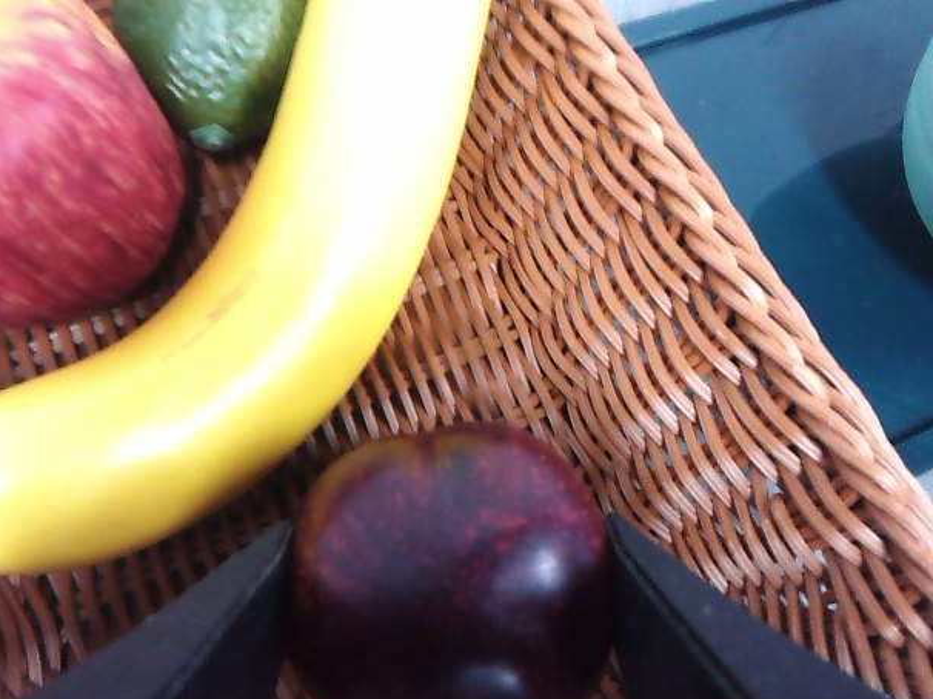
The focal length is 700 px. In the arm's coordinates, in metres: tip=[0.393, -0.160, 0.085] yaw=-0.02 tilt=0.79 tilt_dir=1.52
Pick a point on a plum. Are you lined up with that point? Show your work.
Plum: at (451, 585)
Spot straight below the gripper: (457, 538)
Offset right in the picture ≈ -0.002 m
Offset up in the picture ≈ -0.012 m
Picture right, in the arm's axes = (cos(yaw), sin(yaw)) = (cos(-0.02), sin(-0.02)) = (1.000, -0.020)
Picture up, in the arm's axes = (-sin(yaw), cos(yaw)) = (0.020, 1.000)
Move = offset right × picture right + offset up × picture up = -0.002 × (1.000, -0.020) + (-0.012) × (0.020, 1.000) = (-0.002, -0.012) m
New position = tip + move = (0.393, -0.160) + (-0.002, -0.012) = (0.391, -0.172) m
Length of the move = √((-0.002)² + (-0.012)²) = 0.012 m
Lined up (within 0.02 m)? 0.012 < 0.02, so yes
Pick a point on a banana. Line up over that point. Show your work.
Banana: at (227, 324)
Spot straight below the gripper: (457, 538)
Offset right in the picture ≈ -0.044 m
Offset up in the picture ≈ 0.040 m
Picture right, in the arm's axes = (cos(yaw), sin(yaw)) = (cos(-0.02), sin(-0.02)) = (1.000, -0.020)
Picture up, in the arm's axes = (-sin(yaw), cos(yaw)) = (0.020, 1.000)
Move = offset right × picture right + offset up × picture up = -0.044 × (1.000, -0.020) + 0.040 × (0.020, 1.000) = (-0.043, 0.041) m
New position = tip + move = (0.393, -0.160) + (-0.043, 0.041) = (0.350, -0.119) m
Length of the move = √((-0.043)² + 0.041²) = 0.059 m
Already lined up (within 0.02 m)? 0.059 ≥ 0.02, so no
